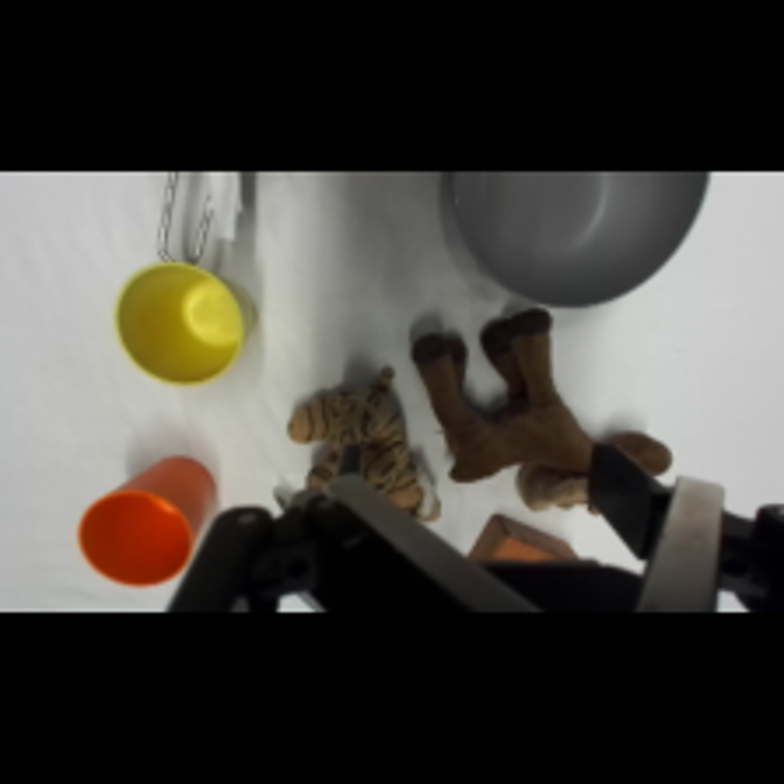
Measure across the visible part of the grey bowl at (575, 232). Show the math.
True span ≈ 15.3 cm
Edges: (463, 239), (684, 239)
Span in pixels = 684 - 463 = 221 px
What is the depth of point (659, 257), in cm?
30.3
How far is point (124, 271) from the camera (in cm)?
33.7
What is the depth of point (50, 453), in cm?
37.4
